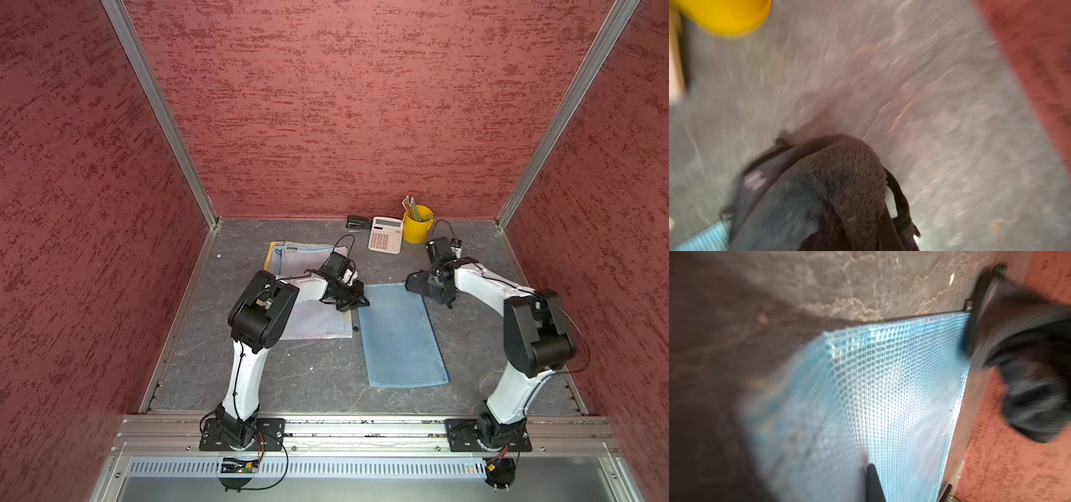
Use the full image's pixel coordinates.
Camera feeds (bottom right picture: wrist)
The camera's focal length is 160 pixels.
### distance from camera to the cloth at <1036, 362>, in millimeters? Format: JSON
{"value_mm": 188}

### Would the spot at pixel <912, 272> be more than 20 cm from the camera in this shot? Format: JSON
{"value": false}

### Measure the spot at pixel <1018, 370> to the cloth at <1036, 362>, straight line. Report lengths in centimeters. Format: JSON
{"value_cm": 1.8}

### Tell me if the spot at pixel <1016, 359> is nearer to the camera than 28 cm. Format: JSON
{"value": true}

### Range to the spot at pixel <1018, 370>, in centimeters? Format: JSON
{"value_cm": 19.4}

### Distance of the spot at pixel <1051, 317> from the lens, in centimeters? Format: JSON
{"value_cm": 17.5}

